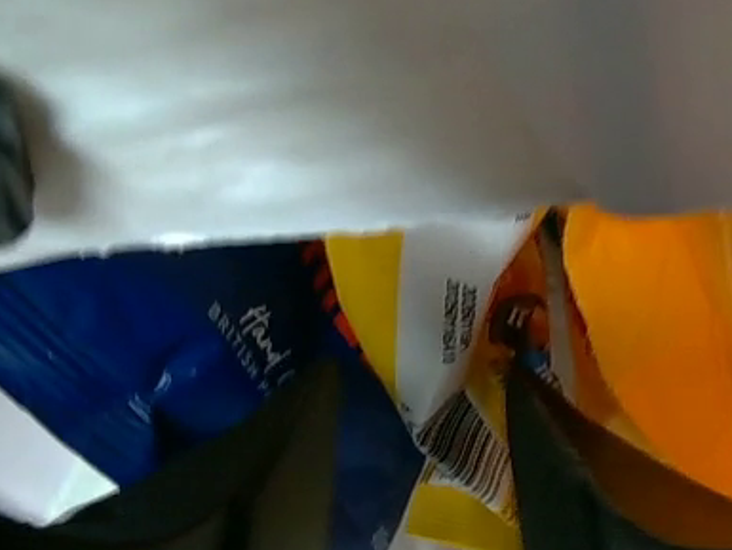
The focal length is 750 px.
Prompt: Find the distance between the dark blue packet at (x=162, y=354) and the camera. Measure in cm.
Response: 12.9

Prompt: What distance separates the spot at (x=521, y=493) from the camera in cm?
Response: 11.5

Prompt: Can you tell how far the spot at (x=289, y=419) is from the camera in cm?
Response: 10.9

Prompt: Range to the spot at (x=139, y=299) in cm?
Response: 12.6

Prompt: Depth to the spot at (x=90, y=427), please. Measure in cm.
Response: 12.9

